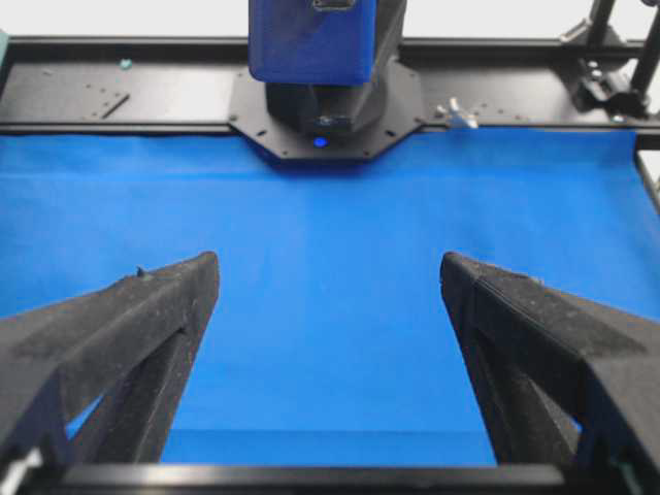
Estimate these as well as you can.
From the camera, the spot at <103, 78> is more distant than the spot at <41, 257> by 18.3 centimeters.
From the camera, the spot at <539, 161> is more distant than the spot at <615, 329> by 54.8 centimeters.
From the camera, the spot at <272, 161> is more distant than the spot at <451, 464> by 20.1 centimeters.
